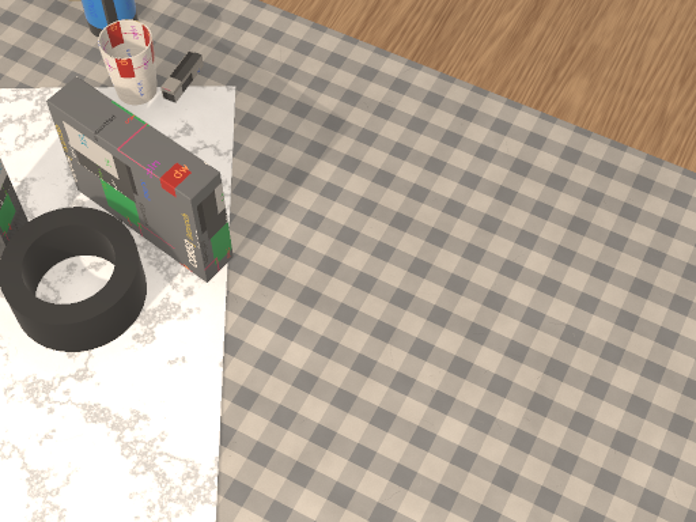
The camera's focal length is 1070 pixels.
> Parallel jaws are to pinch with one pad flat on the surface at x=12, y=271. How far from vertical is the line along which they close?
0 deg.
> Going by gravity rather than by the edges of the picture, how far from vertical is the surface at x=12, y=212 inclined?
0 deg.
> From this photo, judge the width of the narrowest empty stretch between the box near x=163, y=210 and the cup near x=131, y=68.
3 inches.
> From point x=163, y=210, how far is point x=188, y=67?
9 inches.
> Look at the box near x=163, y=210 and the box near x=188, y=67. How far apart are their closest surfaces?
4 inches.
